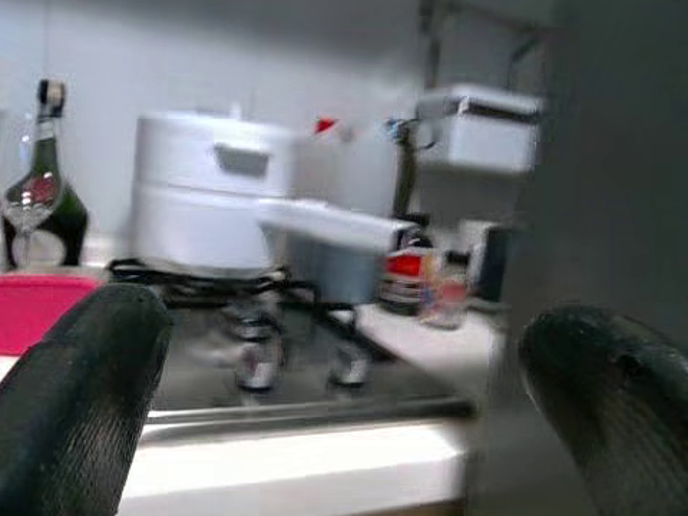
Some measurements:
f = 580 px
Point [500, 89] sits 109.9 centimetres from the camera.
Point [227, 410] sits 38.4 centimetres from the camera.
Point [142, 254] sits 64.7 centimetres from the camera.
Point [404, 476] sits 38.4 centimetres from the camera.
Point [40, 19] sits 73.0 centimetres from the camera.
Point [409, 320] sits 78.8 centimetres from the camera.
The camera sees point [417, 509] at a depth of 41.0 centimetres.
